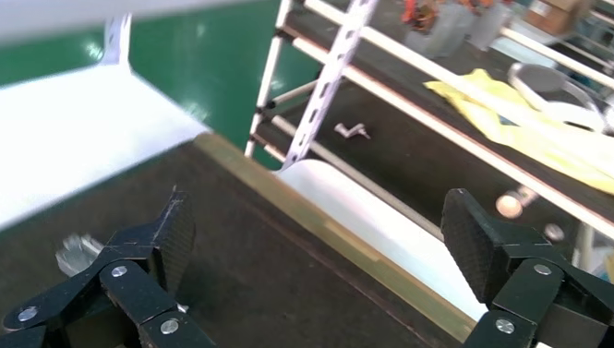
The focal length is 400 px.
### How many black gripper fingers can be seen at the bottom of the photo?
There are two black gripper fingers.

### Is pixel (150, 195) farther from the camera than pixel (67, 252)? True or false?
True

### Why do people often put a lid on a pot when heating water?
A lid keeps the heat in, so the water boils sooner.

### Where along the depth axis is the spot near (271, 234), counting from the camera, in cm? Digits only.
46.8

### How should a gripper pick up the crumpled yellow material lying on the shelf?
Pinch a raised fold gently and lift it slowly so that it doesn't snag on nearby items.

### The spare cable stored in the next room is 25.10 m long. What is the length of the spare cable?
25.10 m

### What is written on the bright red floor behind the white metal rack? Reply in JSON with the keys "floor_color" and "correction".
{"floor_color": "green", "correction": "The floor behind the rack is green, not red, and no writing can be seen on it."}

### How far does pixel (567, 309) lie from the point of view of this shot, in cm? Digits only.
10.0

